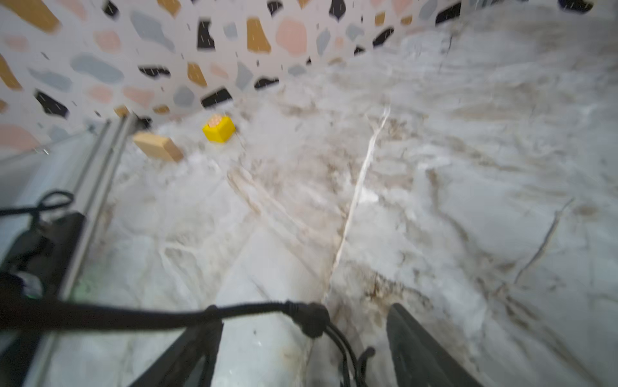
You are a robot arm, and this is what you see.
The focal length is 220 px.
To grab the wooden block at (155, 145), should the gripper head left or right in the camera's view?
Left
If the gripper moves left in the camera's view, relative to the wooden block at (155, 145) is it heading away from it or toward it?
Toward it
